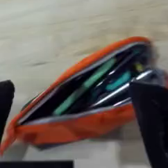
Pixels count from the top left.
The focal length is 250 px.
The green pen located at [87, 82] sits 0.34m from the camera.
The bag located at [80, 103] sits 0.35m from the camera.
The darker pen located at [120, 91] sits 0.34m from the camera.
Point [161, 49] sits 0.37m from the camera.
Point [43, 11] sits 0.43m from the camera.
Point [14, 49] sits 0.43m from the camera.
